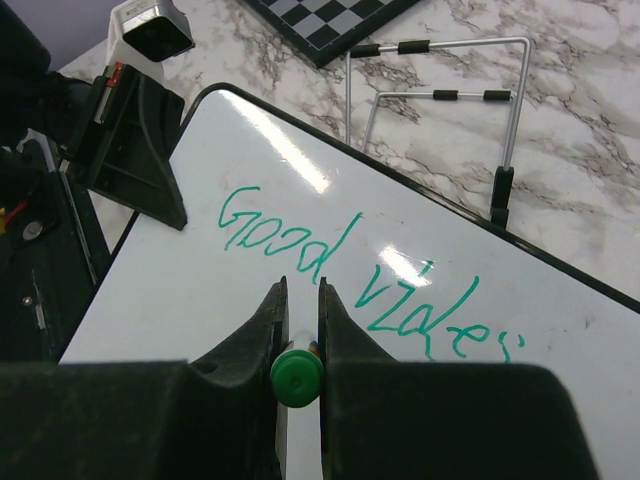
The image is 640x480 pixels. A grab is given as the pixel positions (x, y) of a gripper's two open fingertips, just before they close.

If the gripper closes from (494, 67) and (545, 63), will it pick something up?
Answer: Yes

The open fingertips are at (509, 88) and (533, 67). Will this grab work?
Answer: Yes

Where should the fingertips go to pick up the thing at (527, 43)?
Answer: [[502, 83], [538, 85]]

